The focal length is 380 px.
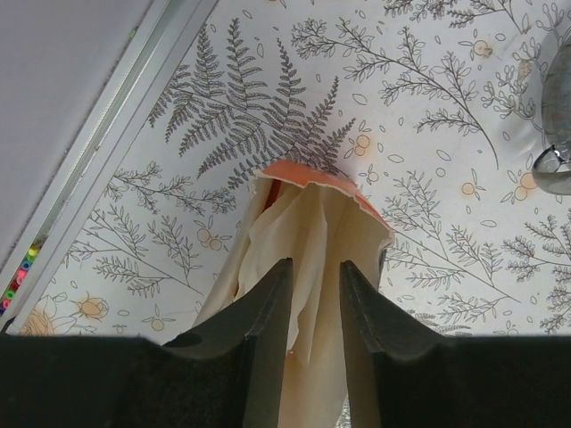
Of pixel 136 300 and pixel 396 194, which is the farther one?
pixel 136 300

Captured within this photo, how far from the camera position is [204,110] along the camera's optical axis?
253mm

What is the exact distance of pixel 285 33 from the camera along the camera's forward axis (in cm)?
24.0

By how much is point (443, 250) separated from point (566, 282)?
3.72 inches

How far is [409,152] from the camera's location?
0.811 ft

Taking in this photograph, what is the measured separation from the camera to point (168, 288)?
0.280 metres

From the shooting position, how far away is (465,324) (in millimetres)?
268

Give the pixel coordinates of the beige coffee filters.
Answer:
[299, 223]

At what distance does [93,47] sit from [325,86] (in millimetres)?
146

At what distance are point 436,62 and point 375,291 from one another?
0.189 metres

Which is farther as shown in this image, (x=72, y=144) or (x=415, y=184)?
(x=72, y=144)

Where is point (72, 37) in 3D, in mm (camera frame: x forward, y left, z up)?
(242, 127, 106)

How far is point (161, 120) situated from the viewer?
25.7 cm

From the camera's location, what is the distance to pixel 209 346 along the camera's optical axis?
2.78 inches

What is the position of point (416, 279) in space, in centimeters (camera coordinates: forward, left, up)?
(26.4, -9.3, -4.7)

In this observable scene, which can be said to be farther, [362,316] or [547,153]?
[547,153]

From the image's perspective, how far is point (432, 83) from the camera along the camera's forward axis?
0.238 meters

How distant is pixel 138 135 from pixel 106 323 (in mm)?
138
